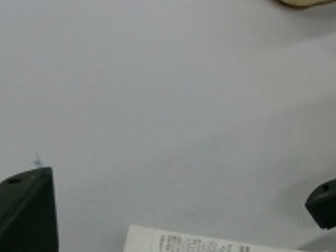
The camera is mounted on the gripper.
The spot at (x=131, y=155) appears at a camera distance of 22 cm.
